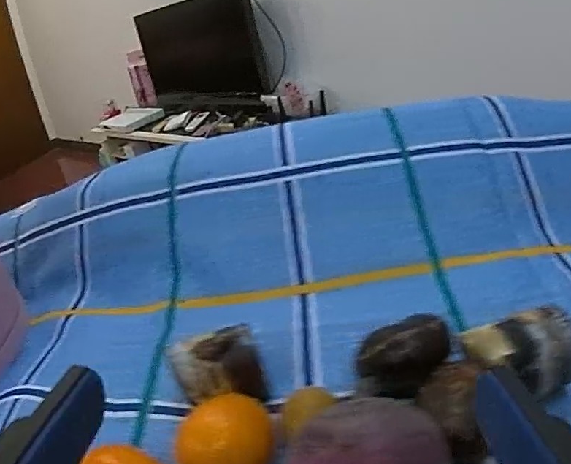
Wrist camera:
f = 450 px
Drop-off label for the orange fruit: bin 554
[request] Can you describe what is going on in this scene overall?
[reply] A blue cloth with dark, white, green and yellow stripes fills most of the view, with round orange, yellow and purplish objects and some brown, mottled pieces at the near edge. Dark gripper fingertips show at the lower left and right. Behind the cloth, a black screen and assorted clutter sit on a low stand against a pale wall.
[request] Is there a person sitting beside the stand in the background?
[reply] No, nobody is visible beside the stand.
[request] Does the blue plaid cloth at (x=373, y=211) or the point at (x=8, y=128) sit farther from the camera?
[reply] the point at (x=8, y=128)
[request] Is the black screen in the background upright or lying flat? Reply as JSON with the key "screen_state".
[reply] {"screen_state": "upright"}
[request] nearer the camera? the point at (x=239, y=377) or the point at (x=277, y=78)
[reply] the point at (x=239, y=377)
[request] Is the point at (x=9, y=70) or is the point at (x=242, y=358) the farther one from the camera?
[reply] the point at (x=9, y=70)
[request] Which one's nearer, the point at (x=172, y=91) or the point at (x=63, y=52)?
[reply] the point at (x=172, y=91)
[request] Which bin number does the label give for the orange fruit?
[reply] The label gives bin 554 for the orange fruit.
